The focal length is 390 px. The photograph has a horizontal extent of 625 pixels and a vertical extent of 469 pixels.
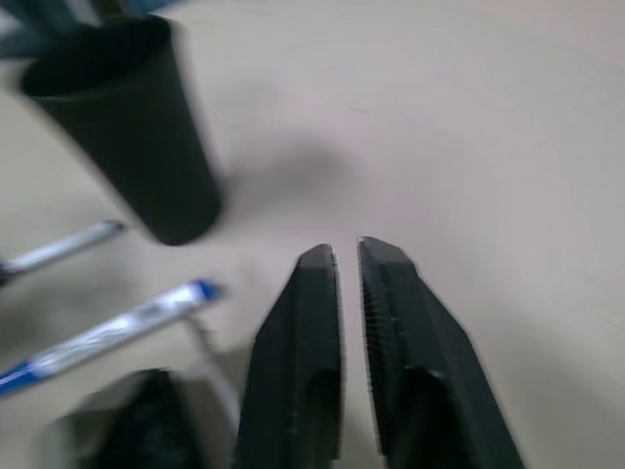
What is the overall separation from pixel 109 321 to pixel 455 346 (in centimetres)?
21.5

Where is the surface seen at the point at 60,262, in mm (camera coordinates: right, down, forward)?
(-175, 21, 268)

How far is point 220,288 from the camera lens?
236 mm

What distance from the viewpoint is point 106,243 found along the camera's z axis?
0.274 meters

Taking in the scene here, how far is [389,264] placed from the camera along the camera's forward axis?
0.078 m

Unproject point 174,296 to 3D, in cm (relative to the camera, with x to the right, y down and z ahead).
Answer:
(-7.9, 3.7, 22.7)

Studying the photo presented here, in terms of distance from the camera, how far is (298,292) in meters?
0.073

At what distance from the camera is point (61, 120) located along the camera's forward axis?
18.2cm

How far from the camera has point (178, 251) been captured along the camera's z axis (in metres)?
0.261

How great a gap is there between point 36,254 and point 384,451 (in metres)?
0.287

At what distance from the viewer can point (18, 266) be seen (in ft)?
0.881

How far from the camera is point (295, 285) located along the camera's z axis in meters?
0.075

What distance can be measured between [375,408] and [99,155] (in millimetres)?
192

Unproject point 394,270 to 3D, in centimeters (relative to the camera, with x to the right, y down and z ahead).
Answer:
(1.7, 0.7, 7.6)

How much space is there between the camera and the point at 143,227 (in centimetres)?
25.6
